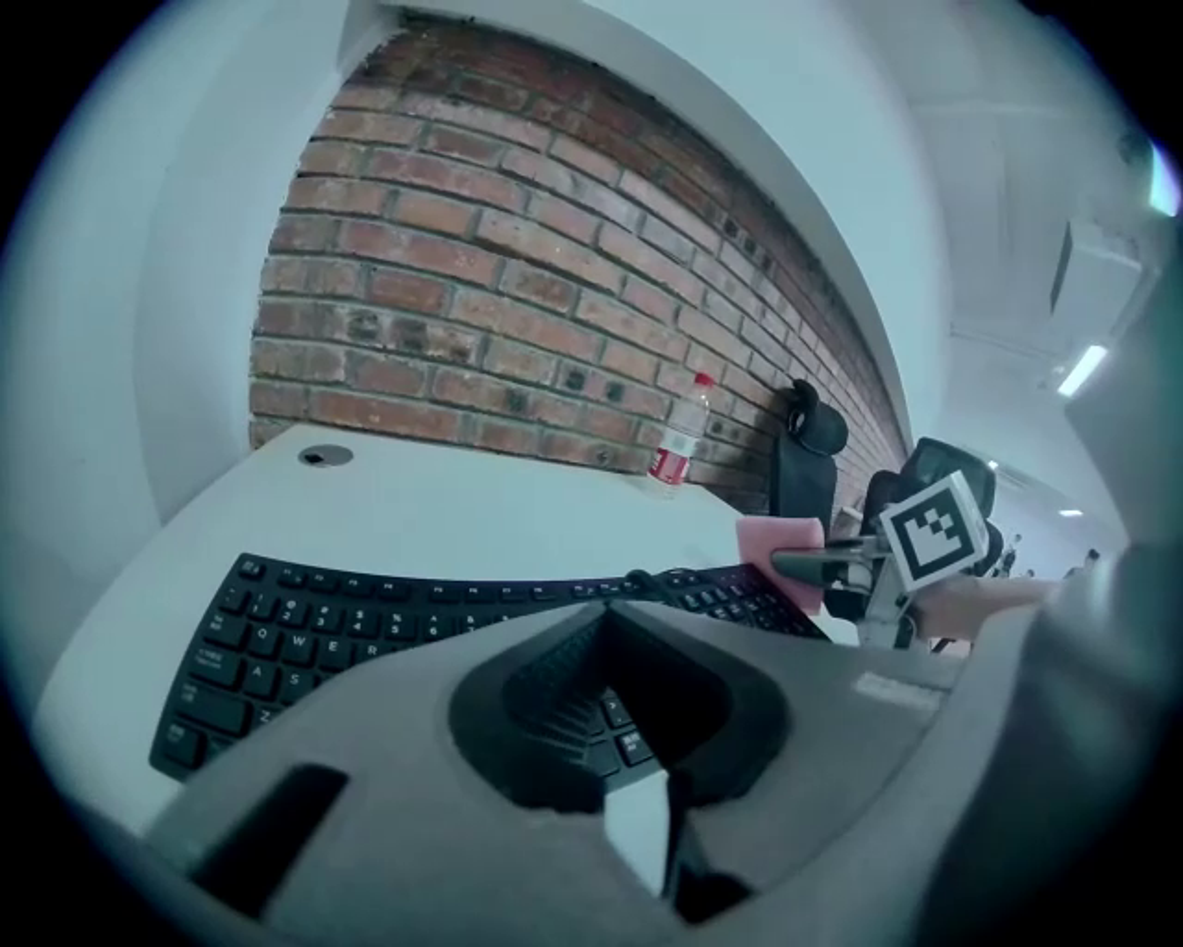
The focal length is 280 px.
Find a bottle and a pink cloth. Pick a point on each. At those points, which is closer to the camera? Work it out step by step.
Bottle: pixel (692, 413), depth ≈ 43.9 cm
Pink cloth: pixel (762, 533), depth ≈ 27.9 cm
Compare the depths: 27.9 < 43.9
Closer: pink cloth
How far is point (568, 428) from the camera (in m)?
0.477
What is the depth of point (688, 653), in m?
0.063
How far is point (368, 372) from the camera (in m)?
0.313
